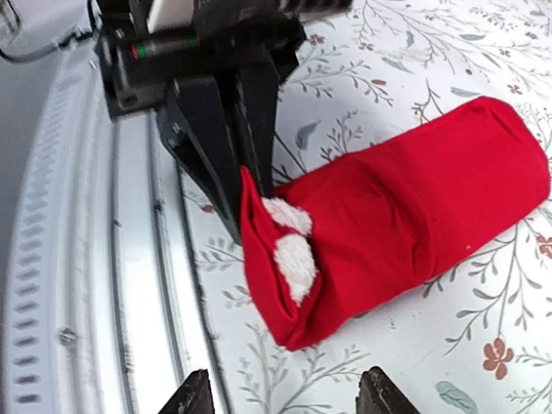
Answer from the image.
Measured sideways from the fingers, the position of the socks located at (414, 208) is 6.4 centimeters right.
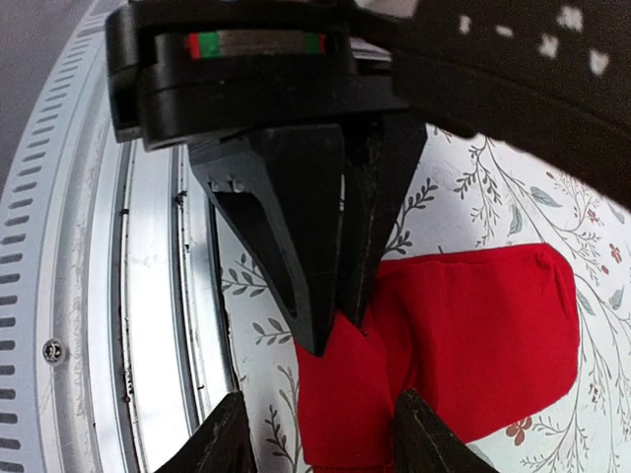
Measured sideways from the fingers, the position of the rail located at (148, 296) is 7.3 centimeters left.
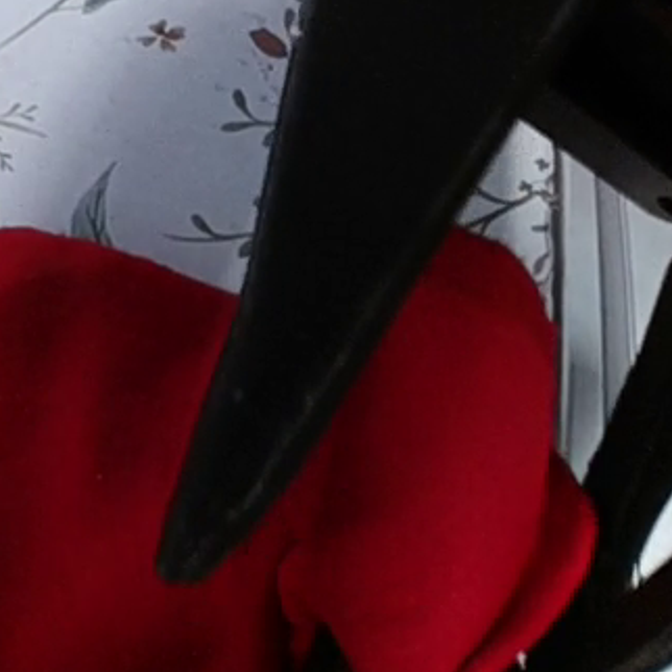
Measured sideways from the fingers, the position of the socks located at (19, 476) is 5.7 centimeters left.
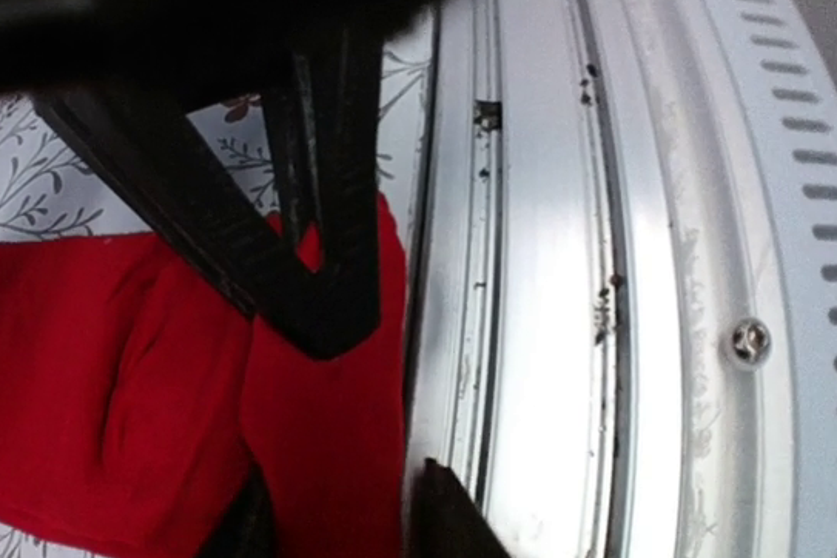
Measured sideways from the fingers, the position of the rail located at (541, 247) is 4.3 centimeters right.
